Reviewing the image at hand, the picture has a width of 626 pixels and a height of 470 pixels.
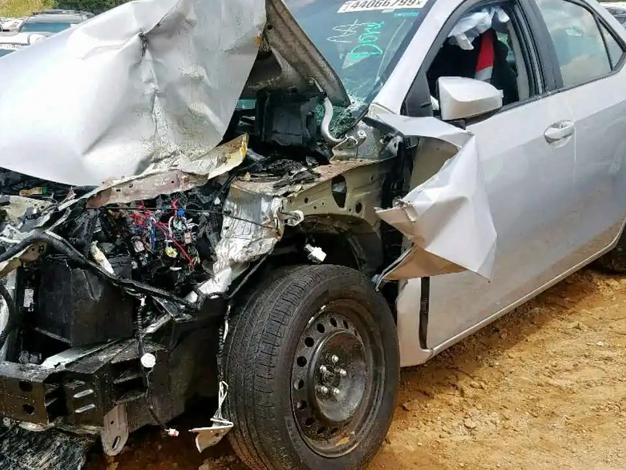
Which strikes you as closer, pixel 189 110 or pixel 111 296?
pixel 111 296

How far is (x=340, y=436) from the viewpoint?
295cm

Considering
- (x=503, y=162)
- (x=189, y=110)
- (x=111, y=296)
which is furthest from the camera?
(x=503, y=162)

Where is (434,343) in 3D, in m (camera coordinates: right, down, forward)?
(0.52, 0.47, 3.44)

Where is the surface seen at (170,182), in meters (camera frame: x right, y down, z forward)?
(-0.48, -0.18, 2.63)

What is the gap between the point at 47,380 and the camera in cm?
220

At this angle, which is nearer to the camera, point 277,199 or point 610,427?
point 277,199

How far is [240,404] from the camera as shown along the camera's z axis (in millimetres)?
2581

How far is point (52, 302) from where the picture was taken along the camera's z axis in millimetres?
2434

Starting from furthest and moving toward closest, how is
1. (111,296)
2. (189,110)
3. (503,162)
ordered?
(503,162), (189,110), (111,296)

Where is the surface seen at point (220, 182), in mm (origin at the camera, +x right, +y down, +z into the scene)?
(-333, -189, 2795)

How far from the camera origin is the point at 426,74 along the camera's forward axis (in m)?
3.35

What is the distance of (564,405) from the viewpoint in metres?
3.74

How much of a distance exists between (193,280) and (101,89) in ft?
2.54

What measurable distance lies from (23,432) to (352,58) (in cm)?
207

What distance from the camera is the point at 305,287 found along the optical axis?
273 centimetres

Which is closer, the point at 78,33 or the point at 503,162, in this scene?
the point at 78,33

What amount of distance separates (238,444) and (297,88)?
4.53 ft

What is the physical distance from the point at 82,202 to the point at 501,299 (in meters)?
2.15

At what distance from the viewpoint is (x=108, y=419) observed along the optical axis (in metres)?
2.35

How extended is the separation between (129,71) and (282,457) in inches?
58.4

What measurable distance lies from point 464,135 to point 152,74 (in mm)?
1158

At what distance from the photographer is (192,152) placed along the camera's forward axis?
280cm
